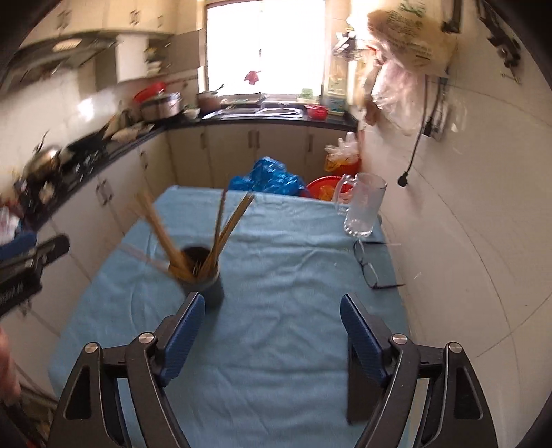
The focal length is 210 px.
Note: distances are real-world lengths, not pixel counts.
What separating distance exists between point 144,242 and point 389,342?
1.838 ft

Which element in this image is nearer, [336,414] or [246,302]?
[336,414]

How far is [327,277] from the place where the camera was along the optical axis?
0.42 meters

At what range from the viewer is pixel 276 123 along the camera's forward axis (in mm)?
1281

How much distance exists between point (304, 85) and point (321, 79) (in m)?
0.17

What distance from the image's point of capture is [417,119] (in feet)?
1.44

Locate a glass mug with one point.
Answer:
(362, 206)

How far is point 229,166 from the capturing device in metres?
1.55

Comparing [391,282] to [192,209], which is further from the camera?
[192,209]

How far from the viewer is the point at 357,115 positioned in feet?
3.87

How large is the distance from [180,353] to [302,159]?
1.51 metres

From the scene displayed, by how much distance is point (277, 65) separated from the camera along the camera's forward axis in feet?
4.72

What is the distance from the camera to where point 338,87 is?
4.378 ft

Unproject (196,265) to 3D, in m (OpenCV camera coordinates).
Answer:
(-0.129, 0.046, 0.346)

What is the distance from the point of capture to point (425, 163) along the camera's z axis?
47.1cm

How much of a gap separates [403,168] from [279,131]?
94.1cm

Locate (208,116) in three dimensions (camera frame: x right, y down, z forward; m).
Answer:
(-0.498, -0.956, 1.416)

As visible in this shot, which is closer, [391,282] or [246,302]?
[246,302]
